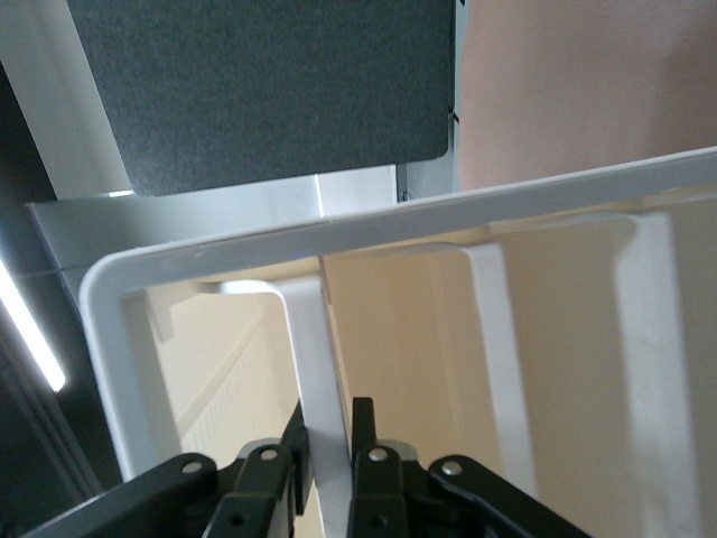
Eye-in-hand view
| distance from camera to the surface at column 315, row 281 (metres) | 0.144 |
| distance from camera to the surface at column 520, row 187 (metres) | 0.148 |
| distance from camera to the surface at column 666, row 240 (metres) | 0.166 |
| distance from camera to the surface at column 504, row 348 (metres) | 0.164 |
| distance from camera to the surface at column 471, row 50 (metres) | 0.528 |
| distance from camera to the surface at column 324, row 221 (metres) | 0.147 |
